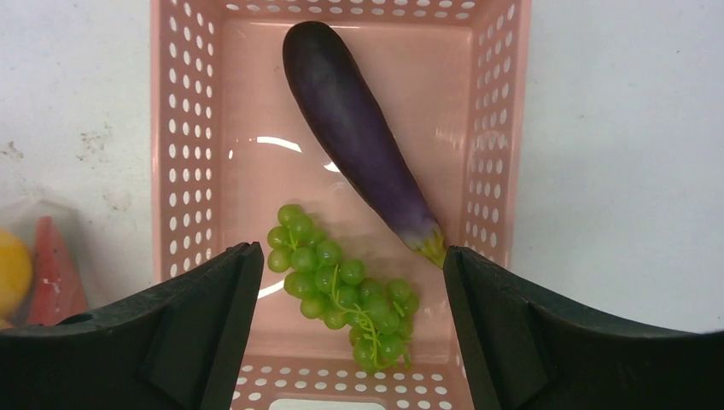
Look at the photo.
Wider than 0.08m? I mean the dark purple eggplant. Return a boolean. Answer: false
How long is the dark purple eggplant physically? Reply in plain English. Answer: Estimated 0.181m.
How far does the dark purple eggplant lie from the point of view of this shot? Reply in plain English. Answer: It's 0.246m away.
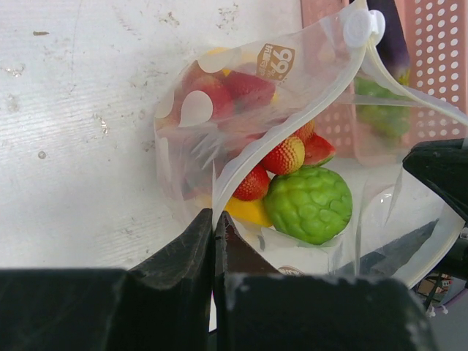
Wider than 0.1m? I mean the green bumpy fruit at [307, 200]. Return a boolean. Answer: false
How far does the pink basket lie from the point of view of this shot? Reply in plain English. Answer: It's 0.435m away.
